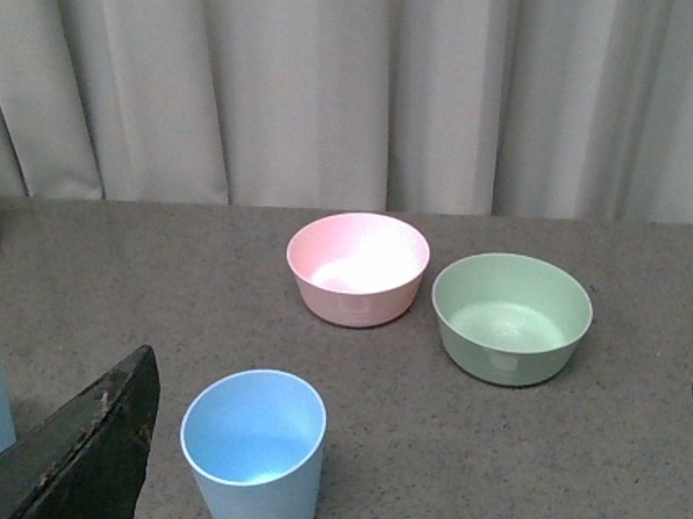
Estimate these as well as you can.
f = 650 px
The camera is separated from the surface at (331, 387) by 48.7 cm.
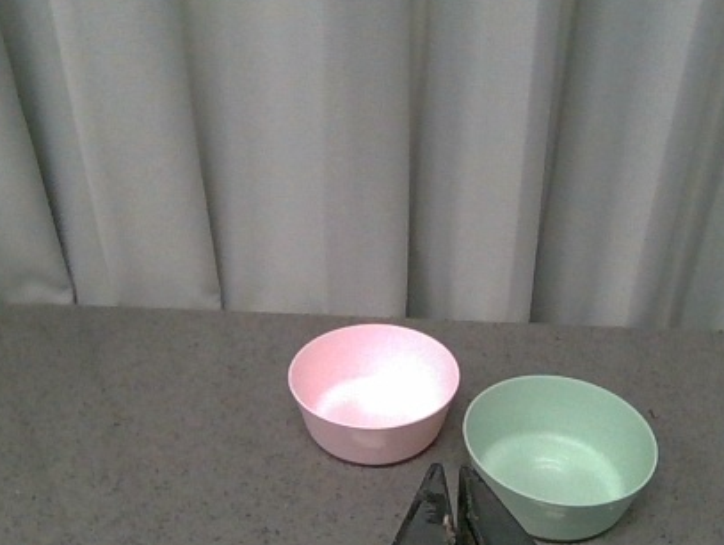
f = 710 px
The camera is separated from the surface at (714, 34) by 52.9 cm.
